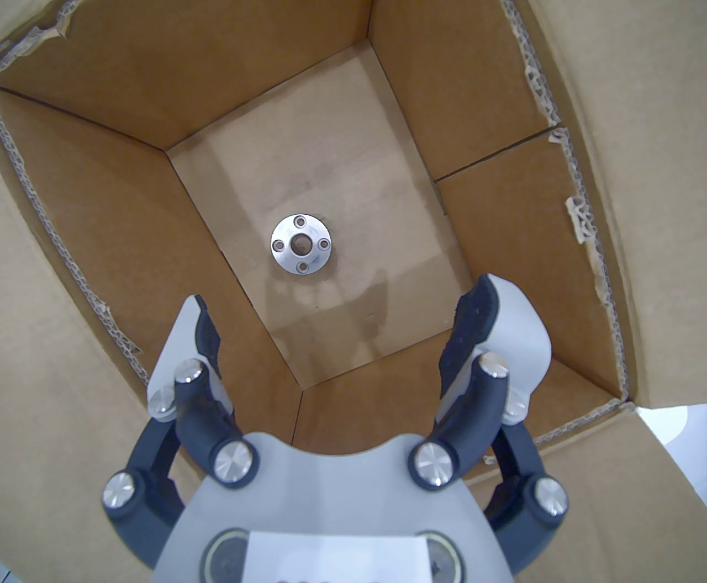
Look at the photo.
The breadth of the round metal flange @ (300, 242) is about 56 millimetres.
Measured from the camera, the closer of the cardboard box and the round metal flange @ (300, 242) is the cardboard box.
